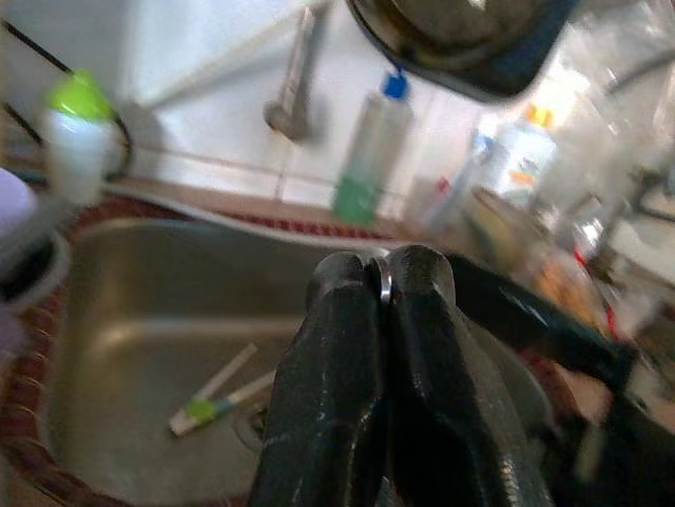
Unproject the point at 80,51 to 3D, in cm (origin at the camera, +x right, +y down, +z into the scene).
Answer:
(-24.9, -19.2, 40.4)

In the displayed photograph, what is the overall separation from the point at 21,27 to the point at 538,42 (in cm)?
58.1

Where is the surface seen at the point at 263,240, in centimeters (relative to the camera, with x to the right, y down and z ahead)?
(-8.7, -1.3, 48.0)

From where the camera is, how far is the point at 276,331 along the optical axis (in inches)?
21.34

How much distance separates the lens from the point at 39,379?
0.731 feet

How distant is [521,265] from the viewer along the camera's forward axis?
53.8cm

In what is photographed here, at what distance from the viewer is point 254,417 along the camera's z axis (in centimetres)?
43.4

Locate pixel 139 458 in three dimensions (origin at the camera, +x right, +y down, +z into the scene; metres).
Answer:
(-0.169, 0.174, 0.355)

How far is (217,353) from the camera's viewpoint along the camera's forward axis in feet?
1.601

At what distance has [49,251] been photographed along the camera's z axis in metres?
0.264

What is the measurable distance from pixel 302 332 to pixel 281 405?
0.016m

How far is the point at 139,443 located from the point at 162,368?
90mm

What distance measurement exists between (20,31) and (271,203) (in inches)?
11.50

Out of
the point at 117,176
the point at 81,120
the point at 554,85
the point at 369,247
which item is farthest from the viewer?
the point at 554,85

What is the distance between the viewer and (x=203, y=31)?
0.439 meters

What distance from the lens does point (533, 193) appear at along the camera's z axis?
0.665 metres

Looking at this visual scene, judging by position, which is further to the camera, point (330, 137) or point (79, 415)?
point (330, 137)

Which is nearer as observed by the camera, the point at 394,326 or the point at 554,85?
the point at 394,326

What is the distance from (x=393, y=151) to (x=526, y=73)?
0.223 m

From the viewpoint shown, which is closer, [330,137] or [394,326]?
[394,326]

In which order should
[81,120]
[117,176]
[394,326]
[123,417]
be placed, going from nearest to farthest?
[394,326], [81,120], [123,417], [117,176]

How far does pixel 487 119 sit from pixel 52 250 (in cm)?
50.7

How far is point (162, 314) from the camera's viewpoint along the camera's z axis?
1.541 feet
